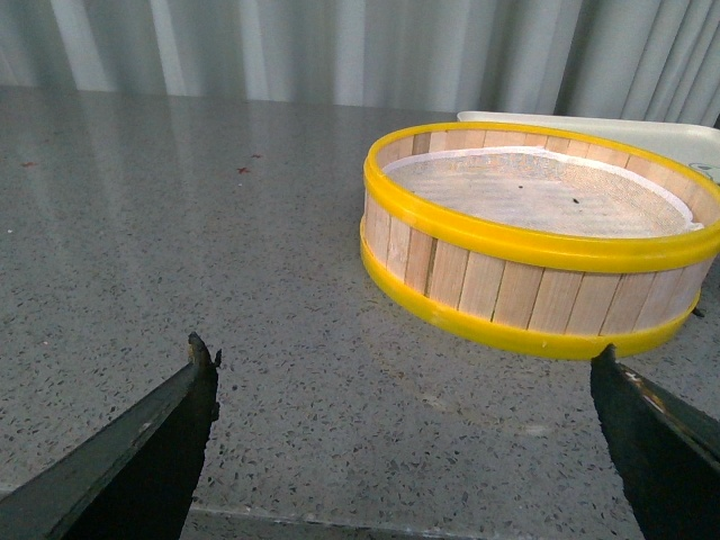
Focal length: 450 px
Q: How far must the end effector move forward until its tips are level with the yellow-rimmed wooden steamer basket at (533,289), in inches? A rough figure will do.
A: 4 inches
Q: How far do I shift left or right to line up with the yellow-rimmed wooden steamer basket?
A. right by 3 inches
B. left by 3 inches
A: A
